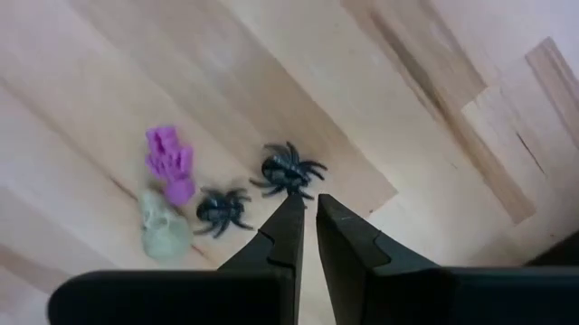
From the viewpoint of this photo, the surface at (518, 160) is 134 mm away.
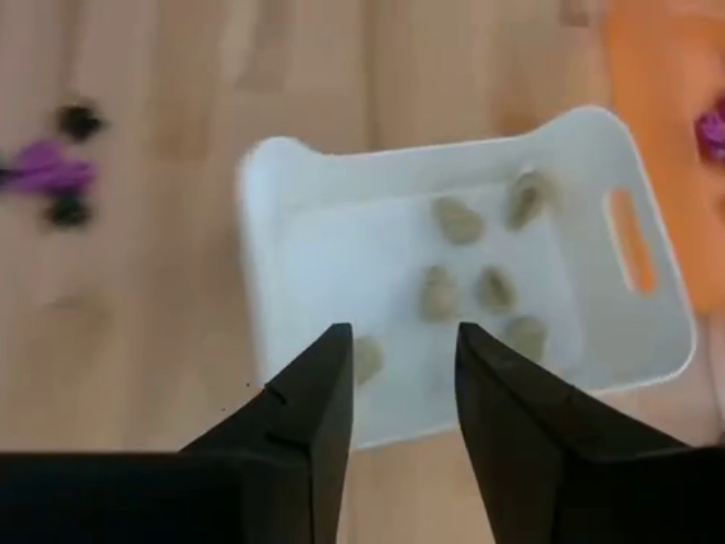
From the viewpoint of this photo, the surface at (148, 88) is 304 mm away.
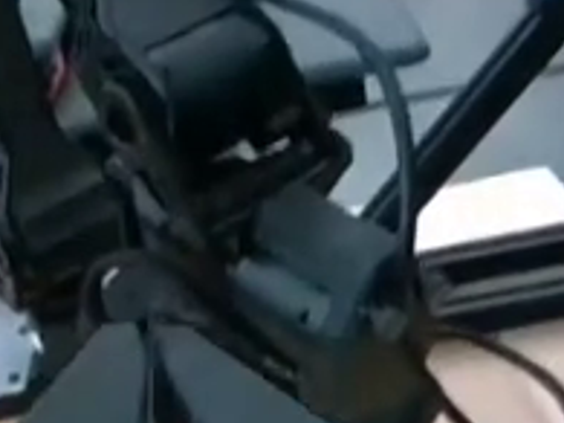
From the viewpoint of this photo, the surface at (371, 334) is 360 mm away.
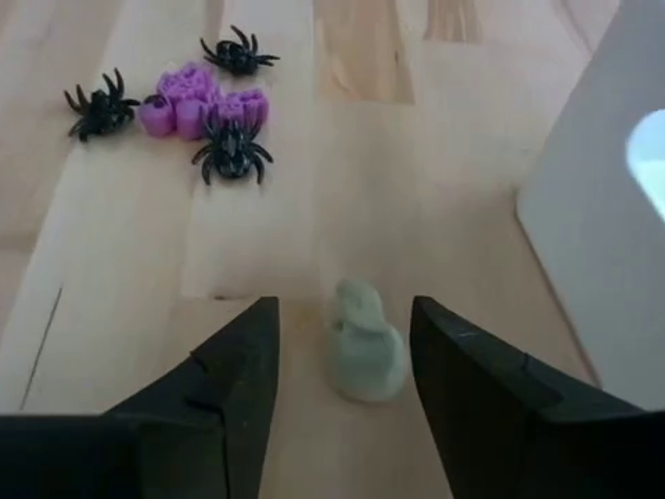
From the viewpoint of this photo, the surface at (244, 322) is 89 mm away.
